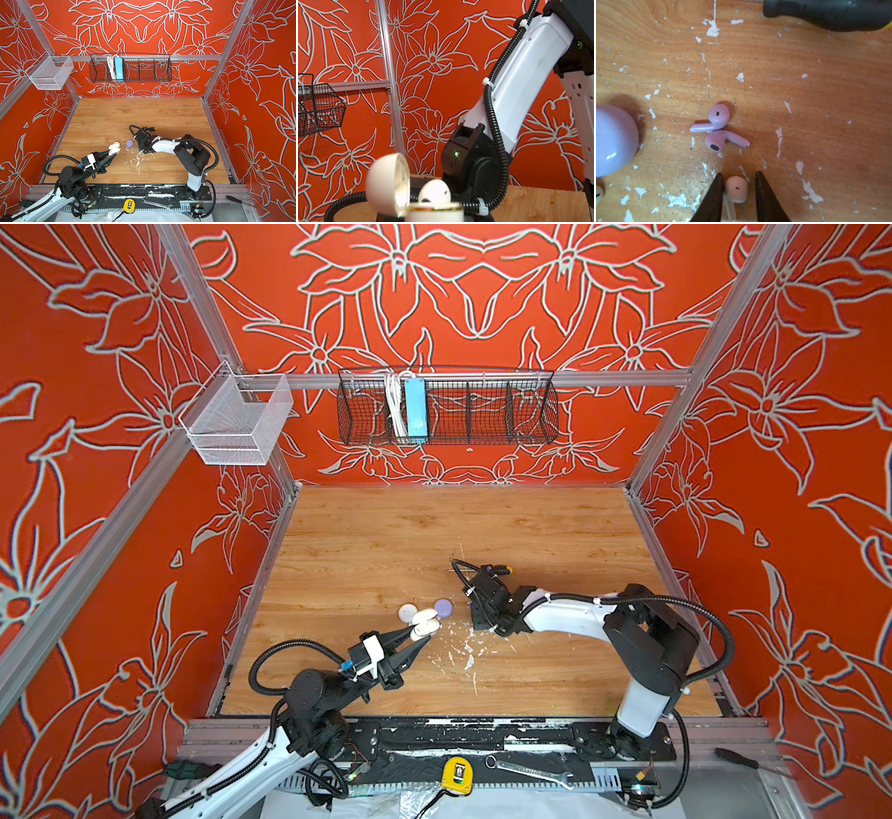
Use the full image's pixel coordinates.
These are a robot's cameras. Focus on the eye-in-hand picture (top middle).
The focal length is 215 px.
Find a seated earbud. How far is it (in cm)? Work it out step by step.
Location: (434, 193)
Endpoints: (419, 191), (449, 191)
Span in the image = 449 - 419 = 30 px
Real span ≈ 1.2 cm
Distance from the camera = focal length · real span / span in the image = 215 · 1.2 / 30 = 8.6 cm
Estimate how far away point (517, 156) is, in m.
0.778
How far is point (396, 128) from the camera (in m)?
1.041
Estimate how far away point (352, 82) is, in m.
0.838
